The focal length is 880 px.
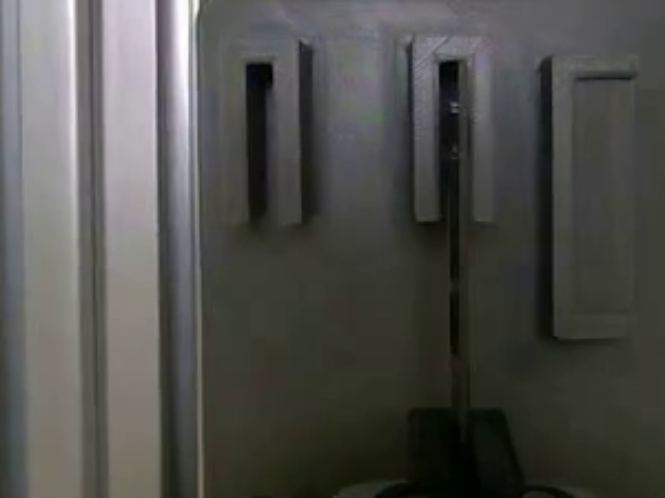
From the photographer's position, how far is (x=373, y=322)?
188mm

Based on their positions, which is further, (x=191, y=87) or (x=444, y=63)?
(x=191, y=87)

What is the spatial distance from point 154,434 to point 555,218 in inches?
3.96

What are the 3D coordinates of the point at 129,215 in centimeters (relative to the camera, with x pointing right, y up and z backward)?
(-4.4, 0.8, -19.6)

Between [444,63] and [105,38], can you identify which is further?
[105,38]

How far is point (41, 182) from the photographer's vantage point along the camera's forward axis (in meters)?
0.196

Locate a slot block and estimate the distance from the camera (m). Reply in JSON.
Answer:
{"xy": [451, 133], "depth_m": 0.172}

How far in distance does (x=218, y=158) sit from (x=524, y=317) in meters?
0.072

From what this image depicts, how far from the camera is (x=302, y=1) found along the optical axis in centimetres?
18.0

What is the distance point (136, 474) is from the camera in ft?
0.666

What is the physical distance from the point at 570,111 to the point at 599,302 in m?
0.039

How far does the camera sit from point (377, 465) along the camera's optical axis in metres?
0.191

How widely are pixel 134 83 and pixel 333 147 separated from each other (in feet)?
0.155

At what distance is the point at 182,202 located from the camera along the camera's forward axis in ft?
0.641

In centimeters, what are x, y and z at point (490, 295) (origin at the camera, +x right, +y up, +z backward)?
(3.4, -1.0, -18.5)

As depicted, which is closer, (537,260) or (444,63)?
(444,63)

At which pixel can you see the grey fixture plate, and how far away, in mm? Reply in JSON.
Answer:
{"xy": [326, 381], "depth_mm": 190}

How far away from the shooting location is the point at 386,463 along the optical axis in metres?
0.191

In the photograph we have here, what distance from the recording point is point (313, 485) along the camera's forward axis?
193mm
